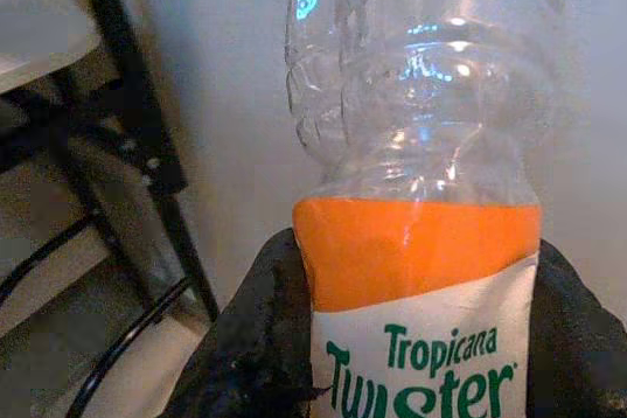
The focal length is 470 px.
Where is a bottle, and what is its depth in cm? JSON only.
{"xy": [398, 307], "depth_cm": 6.3}
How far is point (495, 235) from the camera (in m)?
0.07
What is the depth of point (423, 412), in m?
0.06
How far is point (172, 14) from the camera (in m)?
0.43
